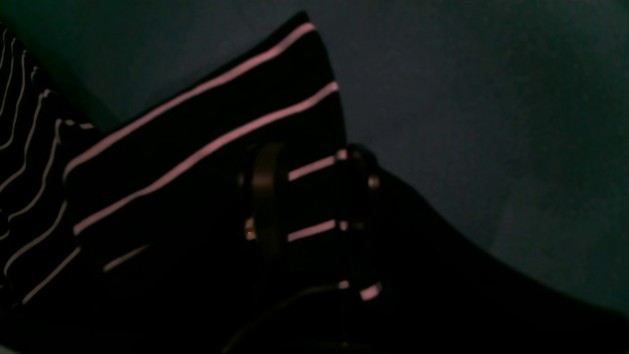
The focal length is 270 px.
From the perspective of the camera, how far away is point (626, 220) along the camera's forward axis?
7.9cm

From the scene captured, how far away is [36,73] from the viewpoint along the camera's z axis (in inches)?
5.40
